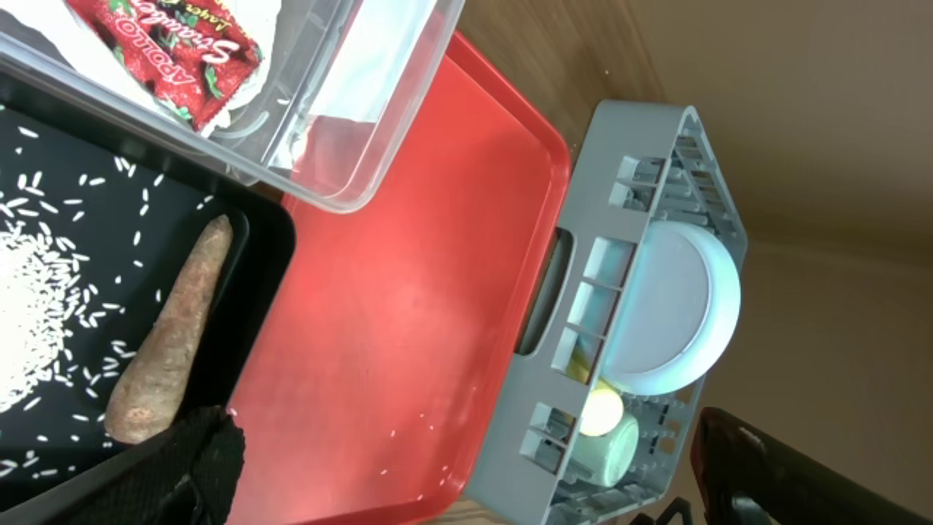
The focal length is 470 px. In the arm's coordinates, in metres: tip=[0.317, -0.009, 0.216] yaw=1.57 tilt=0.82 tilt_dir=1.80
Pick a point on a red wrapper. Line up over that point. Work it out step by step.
Red wrapper: pixel (185, 51)
Where the gripper would land: (151, 239)
Gap right in the picture ≈ 0.021 m
Gap up in the picture ≈ 0.091 m
Picture right, in the arm's axes = (cos(yaw), sin(yaw)) = (cos(1.57), sin(1.57)) = (0.001, 1.000)
Picture up, in the arm's axes = (-sin(yaw), cos(yaw)) = (-1.000, 0.001)
Move = gap right · picture right + gap up · picture up = 0.021 · (0.001, 1.000) + 0.091 · (-1.000, 0.001) = (-0.091, 0.021) m
Goal = tip + move = (0.317, -0.009) + (-0.091, 0.021) = (0.226, 0.012) m
Distance to move = √((-0.091)² + 0.021²) = 0.093 m
Lined up before moving (within 0.02 m)? 0.093 ≥ 0.02, so no
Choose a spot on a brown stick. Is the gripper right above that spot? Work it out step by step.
Brown stick: pixel (147, 394)
Where the gripper would land: (151, 239)
Gap right in the picture ≈ -0.020 m
Gap up in the picture ≈ -0.073 m
Picture right, in the arm's axes = (cos(yaw), sin(yaw)) = (cos(1.57), sin(1.57)) = (0.001, 1.000)
Picture up, in the arm's axes = (-sin(yaw), cos(yaw)) = (-1.000, 0.001)
Move = gap right · picture right + gap up · picture up = -0.020 · (0.001, 1.000) + (-0.073) · (-1.000, 0.001) = (0.073, -0.020) m
Goal = tip + move = (0.317, -0.009) + (0.073, -0.020) = (0.390, -0.029) m
Distance to move = √(0.073² + (-0.020)²) = 0.076 m
Lined up (within 0.02 m)? 0.076 ≥ 0.02, so no
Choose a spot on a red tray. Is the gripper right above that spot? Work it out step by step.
Red tray: pixel (365, 401)
Where the gripper would land: (151, 239)
Gap right in the picture ≈ 0.127 m
Gap up in the picture ≈ -0.158 m
Picture right, in the arm's axes = (cos(yaw), sin(yaw)) = (cos(1.57), sin(1.57)) = (0.001, 1.000)
Picture up, in the arm's axes = (-sin(yaw), cos(yaw)) = (-1.000, 0.001)
Move = gap right · picture right + gap up · picture up = 0.127 · (0.001, 1.000) + (-0.158) · (-1.000, 0.001) = (0.158, 0.127) m
Goal = tip + move = (0.317, -0.009) + (0.158, 0.127) = (0.475, 0.118) m
Distance to move = √(0.158² + 0.127²) = 0.203 m
Lined up (within 0.02 m)? 0.203 ≥ 0.02, so no
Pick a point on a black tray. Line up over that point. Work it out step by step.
Black tray: pixel (63, 118)
Where the gripper would land: (151, 239)
Gap right in the picture ≈ -0.026 m
Gap up in the picture ≈ 0.061 m
Picture right, in the arm's axes = (cos(yaw), sin(yaw)) = (cos(1.57), sin(1.57)) = (0.001, 1.000)
Picture up, in the arm's axes = (-sin(yaw), cos(yaw)) = (-1.000, 0.001)
Move = gap right · picture right + gap up · picture up = -0.026 · (0.001, 1.000) + 0.061 · (-1.000, 0.001) = (-0.061, -0.026) m
Goal = tip + move = (0.317, -0.009) + (-0.061, -0.026) = (0.256, -0.035) m
Distance to move = √((-0.061)² + (-0.026)²) = 0.066 m
Lined up before moving (within 0.02 m)? 0.066 ≥ 0.02, so no
